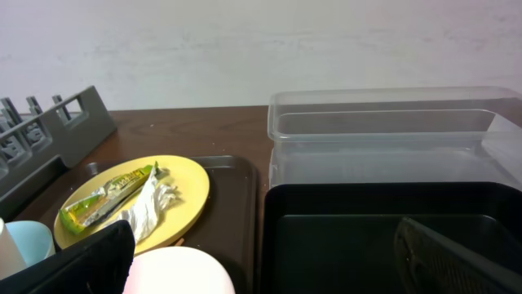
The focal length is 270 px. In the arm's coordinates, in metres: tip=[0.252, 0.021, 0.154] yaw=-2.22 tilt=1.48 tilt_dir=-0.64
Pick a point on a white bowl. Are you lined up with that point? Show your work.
White bowl: at (180, 273)
Spot straight below the gripper: below the image
Error right in the image ≈ -0.082 m
Error up in the image ≈ 0.081 m
Image right, in the arm's axes = (cos(yaw), sin(yaw)) = (cos(-2.22), sin(-2.22)) = (-0.605, -0.797)
Image up, in the arm's axes = (-sin(yaw), cos(yaw)) = (0.797, -0.605)
Move = error right × image right + error up × image up = -0.082 × (-0.605, -0.797) + 0.081 × (0.797, -0.605) = (0.114, 0.016) m
Target = tip + move = (0.252, 0.021) + (0.114, 0.016) = (0.366, 0.037) m
Length of the move = √(0.114² + 0.016²) = 0.115 m
Lined up (within 0.02 m)? 0.115 ≥ 0.02, so no
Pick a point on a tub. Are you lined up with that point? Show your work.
Tub: at (391, 139)
Spot straight below the gripper: below the image
Error right in the image ≈ 0.135 m
Error up in the image ≈ 0.184 m
Image right, in the arm's axes = (cos(yaw), sin(yaw)) = (cos(-2.22), sin(-2.22)) = (-0.605, -0.797)
Image up, in the arm's axes = (-sin(yaw), cos(yaw)) = (0.797, -0.605)
Move = error right × image right + error up × image up = 0.135 × (-0.605, -0.797) + 0.184 × (0.797, -0.605) = (0.065, -0.219) m
Target = tip + move = (0.252, 0.021) + (0.065, -0.219) = (0.317, -0.198) m
Length of the move = √(0.065² + (-0.219)²) = 0.228 m
Lined up (within 0.02 m)? 0.228 ≥ 0.02, so no
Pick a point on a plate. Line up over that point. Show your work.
Plate: at (183, 192)
Spot straight below the gripper: below the image
Error right in the image ≈ -0.117 m
Error up in the image ≈ 0.216 m
Image right, in the arm's axes = (cos(yaw), sin(yaw)) = (cos(-2.22), sin(-2.22)) = (-0.605, -0.797)
Image up, in the arm's axes = (-sin(yaw), cos(yaw)) = (0.797, -0.605)
Move = error right × image right + error up × image up = -0.117 × (-0.605, -0.797) + 0.216 × (0.797, -0.605) = (0.243, -0.037) m
Target = tip + move = (0.252, 0.021) + (0.243, -0.037) = (0.495, -0.016) m
Length of the move = √(0.243² + (-0.037)²) = 0.246 m
Lined up already (within 0.02 m)? 0.246 ≥ 0.02, so no
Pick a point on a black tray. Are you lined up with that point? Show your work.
Black tray: at (367, 220)
Spot straight below the gripper: below the image
Error right in the image ≈ 0.109 m
Error up in the image ≈ 0.157 m
Image right, in the arm's axes = (cos(yaw), sin(yaw)) = (cos(-2.22), sin(-2.22)) = (-0.605, -0.797)
Image up, in the arm's axes = (-sin(yaw), cos(yaw)) = (0.797, -0.605)
Move = error right × image right + error up × image up = 0.109 × (-0.605, -0.797) + 0.157 × (0.797, -0.605) = (0.059, -0.182) m
Target = tip + move = (0.252, 0.021) + (0.059, -0.182) = (0.311, -0.161) m
Length of the move = √(0.059² + (-0.182)²) = 0.191 m
Lined up (within 0.02 m)? 0.191 ≥ 0.02, so no
